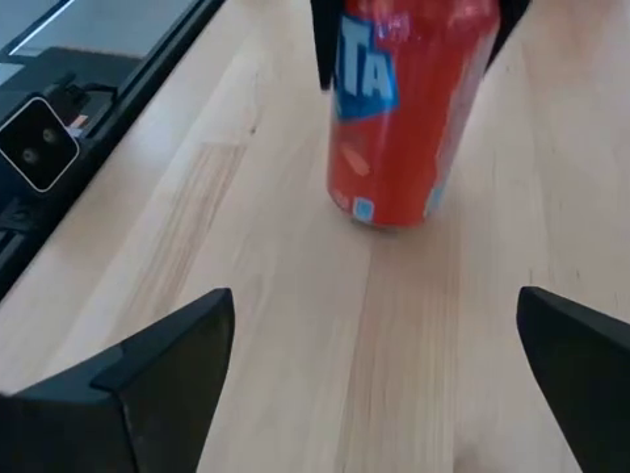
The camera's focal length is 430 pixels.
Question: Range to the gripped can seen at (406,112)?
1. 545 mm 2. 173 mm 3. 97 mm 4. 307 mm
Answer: 2. 173 mm

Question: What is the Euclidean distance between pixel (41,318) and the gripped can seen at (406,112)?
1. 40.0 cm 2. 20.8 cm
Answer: 2. 20.8 cm

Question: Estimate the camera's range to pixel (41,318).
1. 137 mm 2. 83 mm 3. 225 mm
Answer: 3. 225 mm

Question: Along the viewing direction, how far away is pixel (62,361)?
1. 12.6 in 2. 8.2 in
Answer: 2. 8.2 in

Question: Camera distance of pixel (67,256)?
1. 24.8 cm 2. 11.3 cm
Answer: 1. 24.8 cm

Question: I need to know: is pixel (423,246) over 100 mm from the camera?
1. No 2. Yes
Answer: 2. Yes

